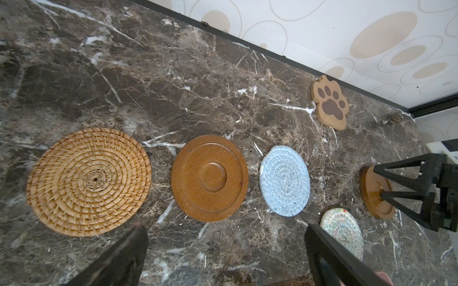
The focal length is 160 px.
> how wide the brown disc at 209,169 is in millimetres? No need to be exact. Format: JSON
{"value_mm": 107}
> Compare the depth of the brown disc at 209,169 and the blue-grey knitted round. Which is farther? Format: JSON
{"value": "blue-grey knitted round"}
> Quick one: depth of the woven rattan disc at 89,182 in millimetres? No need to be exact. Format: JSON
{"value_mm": 171}
